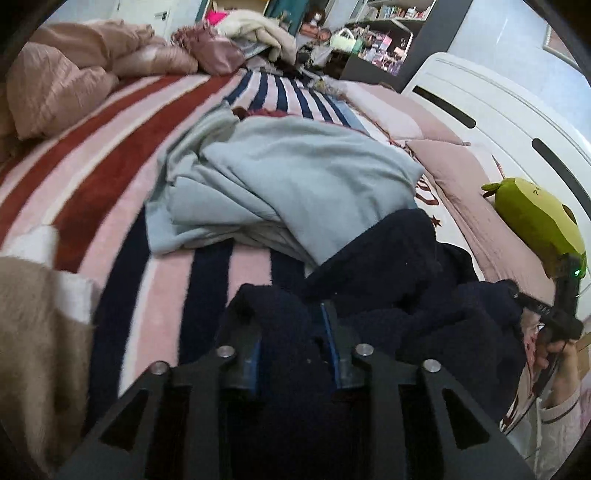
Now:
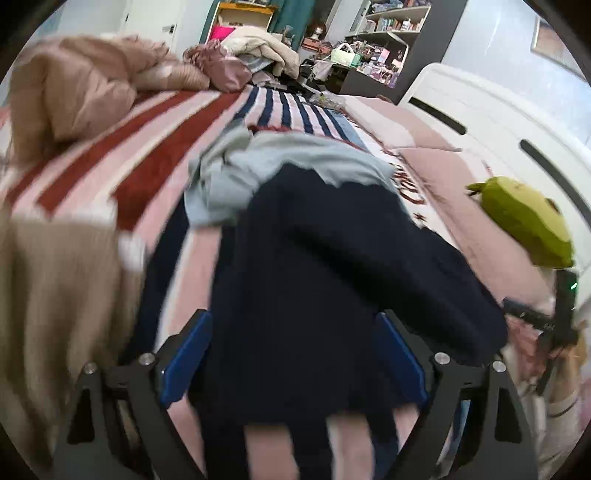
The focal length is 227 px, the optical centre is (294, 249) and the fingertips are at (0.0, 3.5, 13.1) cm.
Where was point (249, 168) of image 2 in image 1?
[228, 164]
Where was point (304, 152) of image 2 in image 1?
[305, 142]
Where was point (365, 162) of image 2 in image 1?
[386, 158]
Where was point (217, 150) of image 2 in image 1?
[190, 140]
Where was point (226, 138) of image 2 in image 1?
[203, 124]
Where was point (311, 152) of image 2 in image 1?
[315, 143]
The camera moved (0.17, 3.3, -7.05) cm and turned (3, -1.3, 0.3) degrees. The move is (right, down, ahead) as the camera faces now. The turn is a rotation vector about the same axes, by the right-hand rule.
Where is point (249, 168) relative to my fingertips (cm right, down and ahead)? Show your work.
Same point in image 1: (228, 164)
Lens distortion: small
Without the rotation = (228, 164) rotated by (-3, 1.3, -0.3) degrees = (234, 178)
Disparity in x = 234 - 249 = -15 px
Pixels from centre = 234 - 294 = -60 px
Depth = (focal length * move right - pixels from centre * move ahead) / disparity = (227 * 0.17 - (-60) * (-7.05)) / (-15) = (38.59 - 423) / (-15) = -384.41 / (-15) = 25.6 cm
Right of the camera ≈ -5.4 cm
Down from the camera ≈ -9.7 cm
Offset = (right, down, depth) - fingertips = (-5.4, -9.7, 25.6) - (0.0, 3.5, 13.1) = (-5.4, -13.2, 12.5) cm
Is that point where the fingertips would close? no
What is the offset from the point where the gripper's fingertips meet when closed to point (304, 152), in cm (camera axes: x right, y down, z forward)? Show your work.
Same point in image 1: (305, 142)
Lens distortion: small
Without the rotation = (305, 142) rotated by (-3, 1.3, -0.3) degrees = (309, 156)
Disparity in x = 309 - 304 = 5 px, too small to triangulate
Depth by eye ≈ 30.5 cm
Right of the camera ≈ 1.5 cm
Down from the camera ≈ -14.0 cm
Offset = (right, down, depth) - fingertips = (1.5, -14.0, 30.5) - (0.0, 3.5, 13.1) = (1.5, -17.5, 17.4) cm
Is that point where the fingertips would close? no
